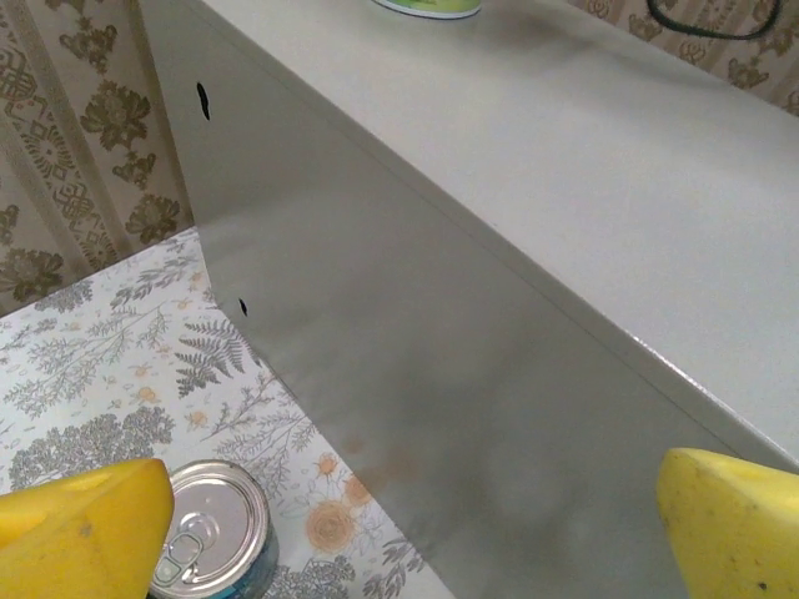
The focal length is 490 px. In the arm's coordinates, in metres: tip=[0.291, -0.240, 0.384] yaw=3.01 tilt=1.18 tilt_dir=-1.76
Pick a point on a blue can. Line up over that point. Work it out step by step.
Blue can: pixel (214, 535)
Going straight down, the gripper lands at: (402, 507)
Offset right in the image ≈ -0.094 m
Offset up in the image ≈ 0.056 m, after correcting for the viewing angle (in raw pixels, the point is below the landing spot)
Image right, in the arm's axes = (cos(yaw), sin(yaw)) = (cos(3.01), sin(3.01)) = (-0.991, 0.131)
Image up, in the arm's axes = (-sin(yaw), cos(yaw)) = (-0.131, -0.991)
Move = offset right × image right + offset up × image up = -0.094 × (-0.991, 0.131) + 0.056 × (-0.131, -0.991) = (0.086, -0.068) m
Target = tip + move = (0.291, -0.240) + (0.086, -0.068) = (0.377, -0.308) m
Distance to move = √(0.086² + (-0.068)²) = 0.110 m
Already lined up (within 0.02 m)? 0.110 ≥ 0.02, so no
